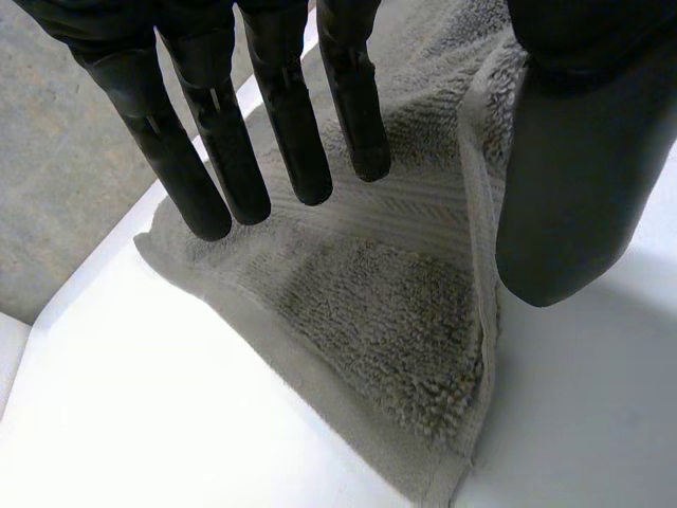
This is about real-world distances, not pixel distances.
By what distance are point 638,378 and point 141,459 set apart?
255 mm

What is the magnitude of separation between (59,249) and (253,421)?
553 millimetres

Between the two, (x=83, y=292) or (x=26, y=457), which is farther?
(x=83, y=292)

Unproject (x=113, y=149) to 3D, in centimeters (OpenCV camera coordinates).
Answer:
(-32.9, -15.7, 60.0)

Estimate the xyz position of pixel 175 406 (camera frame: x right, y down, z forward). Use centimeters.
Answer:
(-10.1, 9.2, 25.5)

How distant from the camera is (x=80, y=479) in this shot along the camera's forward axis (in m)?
0.270

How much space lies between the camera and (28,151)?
1.824ft

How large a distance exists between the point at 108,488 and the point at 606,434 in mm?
266

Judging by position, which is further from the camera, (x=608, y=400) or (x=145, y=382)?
(x=145, y=382)

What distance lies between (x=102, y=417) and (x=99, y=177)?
0.424 m

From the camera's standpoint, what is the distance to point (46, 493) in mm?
284

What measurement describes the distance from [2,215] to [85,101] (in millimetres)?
194

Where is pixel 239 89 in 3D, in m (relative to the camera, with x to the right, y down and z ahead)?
(-0.157, -0.264, 0.649)

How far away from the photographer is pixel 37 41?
52.5cm

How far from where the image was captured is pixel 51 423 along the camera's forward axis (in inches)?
13.50

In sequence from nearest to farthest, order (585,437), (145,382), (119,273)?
1. (585,437)
2. (145,382)
3. (119,273)

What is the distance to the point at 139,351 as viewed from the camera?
325mm

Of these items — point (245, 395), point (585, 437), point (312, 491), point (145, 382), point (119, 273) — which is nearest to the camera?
point (585, 437)

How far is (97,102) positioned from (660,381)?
0.674 meters

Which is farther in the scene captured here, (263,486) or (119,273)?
(119,273)

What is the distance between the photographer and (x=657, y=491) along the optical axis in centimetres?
11.2

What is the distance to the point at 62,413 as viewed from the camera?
0.341 m

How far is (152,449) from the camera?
244 millimetres
